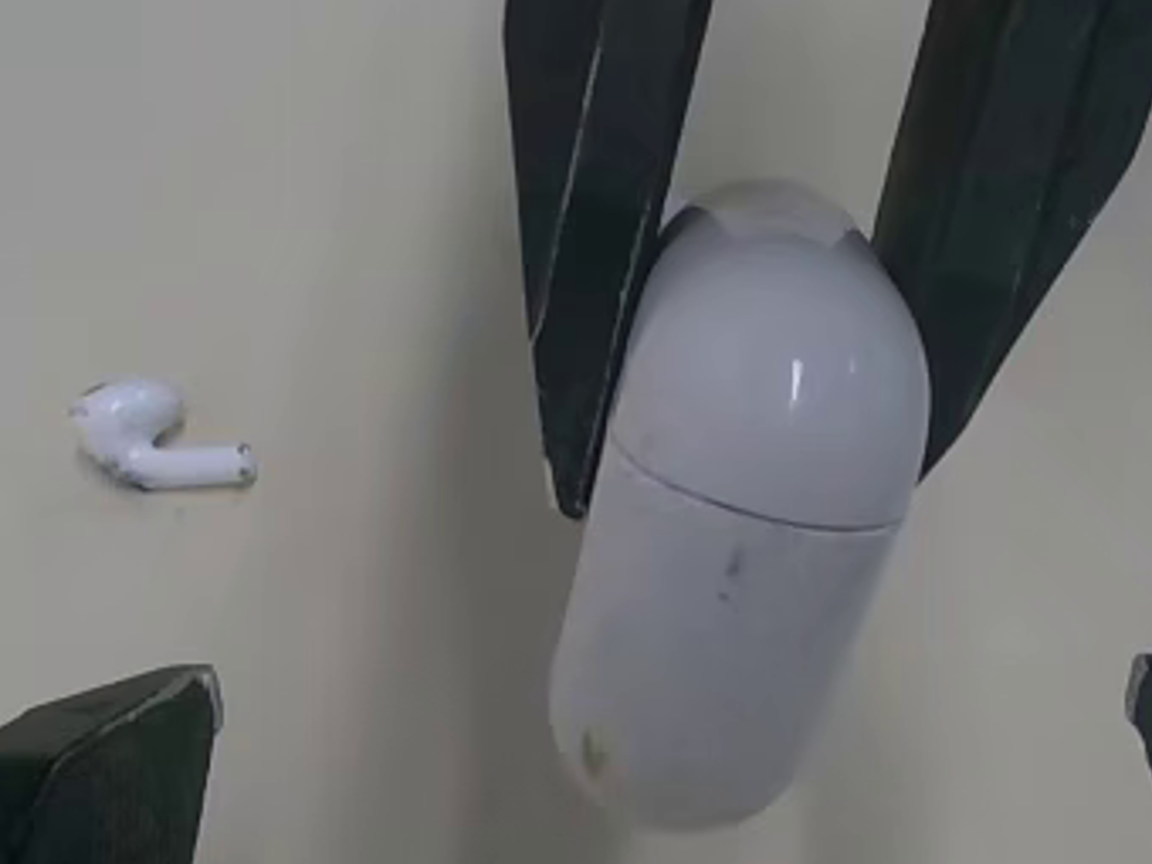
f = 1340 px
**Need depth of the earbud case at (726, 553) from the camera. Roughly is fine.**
8 cm

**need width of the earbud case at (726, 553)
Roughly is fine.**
2 cm

